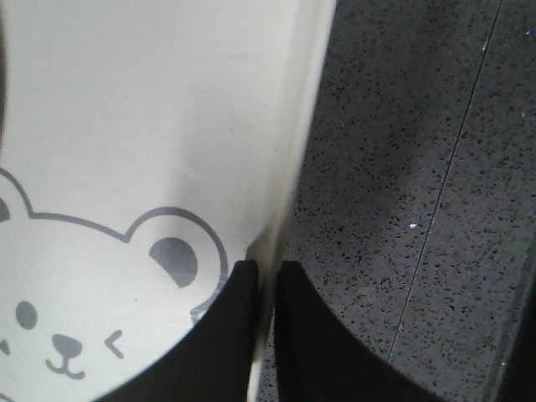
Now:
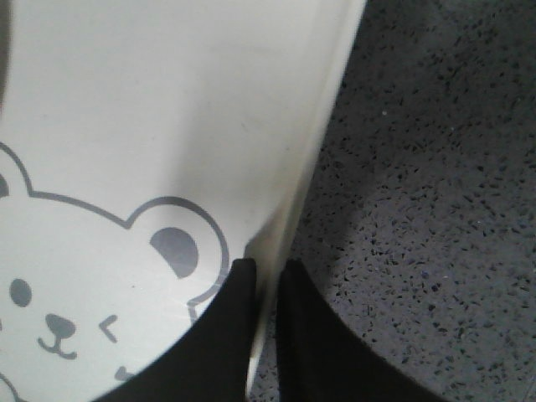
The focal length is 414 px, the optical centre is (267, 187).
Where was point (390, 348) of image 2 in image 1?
[313, 271]
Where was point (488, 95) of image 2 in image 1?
[359, 102]
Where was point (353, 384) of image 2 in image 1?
on the gripper
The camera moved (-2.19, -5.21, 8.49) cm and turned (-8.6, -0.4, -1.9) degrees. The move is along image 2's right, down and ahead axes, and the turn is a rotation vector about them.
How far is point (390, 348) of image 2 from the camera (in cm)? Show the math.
In image 1: (313, 271)
Lens distortion: small
Without the rotation = (313, 271) rotated by (8.6, 0.4, 1.9) degrees = (313, 209)
Disparity in y = 209 - 348 = -139 px
Pixels from centre = 209 - 187 = 22 px
Depth = (focal length * move down - pixels from centre * move ahead) / disparity = (414 * (-5.21) - 22 * 8.49) / (-139) = (-2156.94 - 186.78) / (-139) = -2343.72 / (-139) = 16.9 cm
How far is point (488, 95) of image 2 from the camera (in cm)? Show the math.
In image 1: (359, 102)
Lens distortion: small
Without the rotation = (359, 102) rotated by (8.6, 0.4, 1.9) degrees = (370, 38)
Disparity in x = 370 - 488 = -118 px
Pixels from centre = 370 - 267 = 103 px
Depth = (focal length * move right - pixels from centre * move ahead) / disparity = (414 * (-2.19) - 103 * 8.49) / (-118) = (-906.66 - 874.47) / (-118) = -1781.13 / (-118) = 15.1 cm
